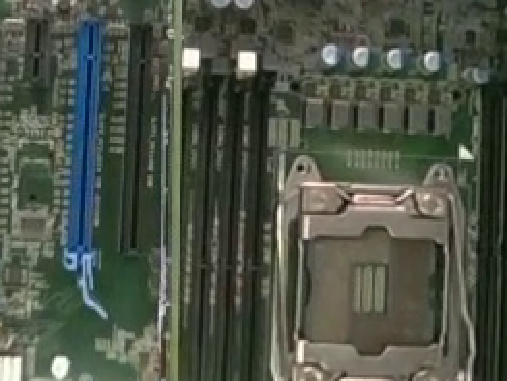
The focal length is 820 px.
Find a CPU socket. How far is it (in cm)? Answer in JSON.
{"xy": [371, 319], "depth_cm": 32.3}
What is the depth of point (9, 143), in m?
0.325
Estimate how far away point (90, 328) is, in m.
0.322
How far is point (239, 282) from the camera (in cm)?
32.3
